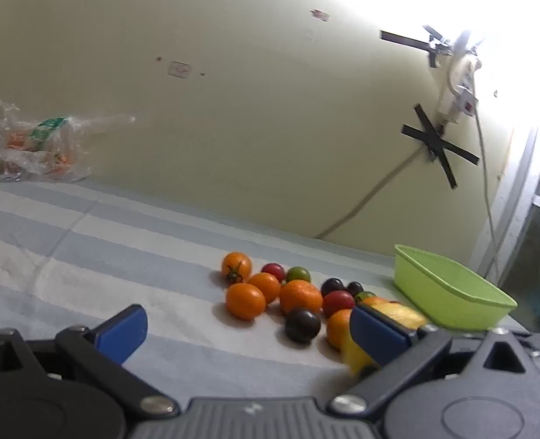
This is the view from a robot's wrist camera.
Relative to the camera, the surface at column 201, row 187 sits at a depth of 55.2 centimetres.
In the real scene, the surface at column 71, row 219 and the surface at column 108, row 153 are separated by 21.8 centimetres, point to point.
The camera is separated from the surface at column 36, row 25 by 39.4 centimetres.
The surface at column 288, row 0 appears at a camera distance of 47.4 centimetres.
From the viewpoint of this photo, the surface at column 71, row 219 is 32.1 centimetres away.
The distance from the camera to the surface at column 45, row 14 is 39.1 centimetres.
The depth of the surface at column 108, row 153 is 50.1 centimetres.
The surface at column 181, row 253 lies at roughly 34.1 centimetres from the camera.
